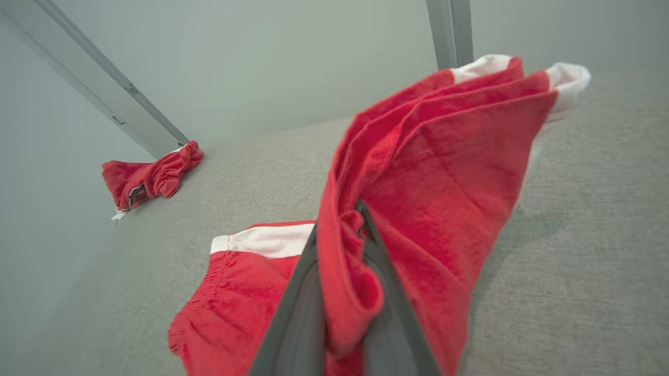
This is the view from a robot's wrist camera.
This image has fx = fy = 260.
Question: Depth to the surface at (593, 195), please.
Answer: around 16.9cm

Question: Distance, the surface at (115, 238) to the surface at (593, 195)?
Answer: around 64.5cm

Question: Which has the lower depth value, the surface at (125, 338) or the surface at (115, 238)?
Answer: the surface at (125, 338)

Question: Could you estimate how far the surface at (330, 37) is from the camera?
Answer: around 57.4cm

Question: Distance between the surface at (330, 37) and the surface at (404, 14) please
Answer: around 16.5cm

